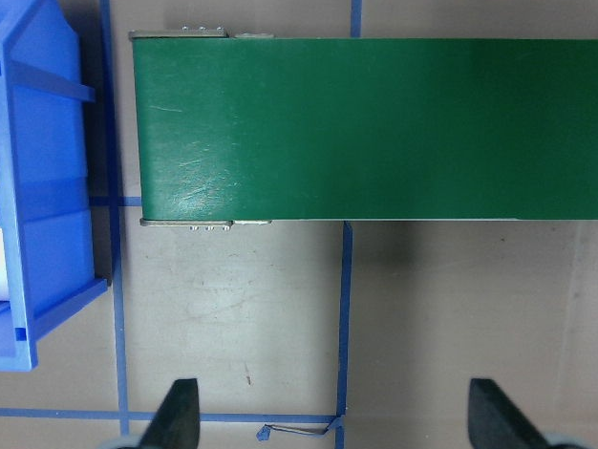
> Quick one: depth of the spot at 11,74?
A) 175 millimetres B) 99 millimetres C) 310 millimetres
C
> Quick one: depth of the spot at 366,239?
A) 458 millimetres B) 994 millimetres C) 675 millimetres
A
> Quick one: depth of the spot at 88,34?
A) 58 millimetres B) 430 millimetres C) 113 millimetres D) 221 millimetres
B
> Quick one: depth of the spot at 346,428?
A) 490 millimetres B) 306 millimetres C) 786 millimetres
A
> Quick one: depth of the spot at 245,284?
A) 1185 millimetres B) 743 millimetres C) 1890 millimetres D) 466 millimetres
D
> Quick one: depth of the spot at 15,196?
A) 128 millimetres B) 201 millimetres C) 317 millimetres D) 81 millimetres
C
